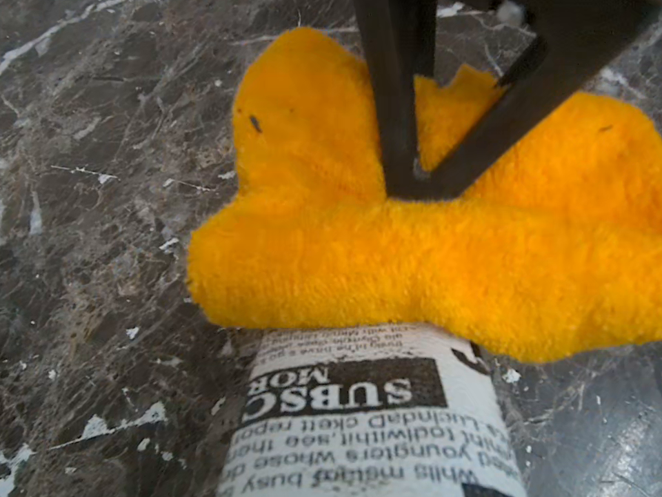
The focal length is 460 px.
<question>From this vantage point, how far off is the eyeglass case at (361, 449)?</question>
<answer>About 8.1 cm.</answer>
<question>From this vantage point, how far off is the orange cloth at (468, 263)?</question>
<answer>About 10.8 cm.</answer>
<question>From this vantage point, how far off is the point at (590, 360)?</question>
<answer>About 17.3 cm.</answer>
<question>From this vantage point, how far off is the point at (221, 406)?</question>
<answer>About 18.0 cm.</answer>
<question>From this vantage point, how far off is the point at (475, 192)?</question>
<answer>About 13.0 cm.</answer>
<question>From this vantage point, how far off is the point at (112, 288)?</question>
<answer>About 20.9 cm.</answer>
